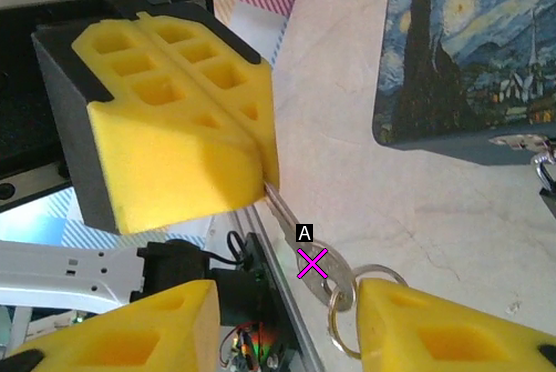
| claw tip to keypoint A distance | 0.4in |
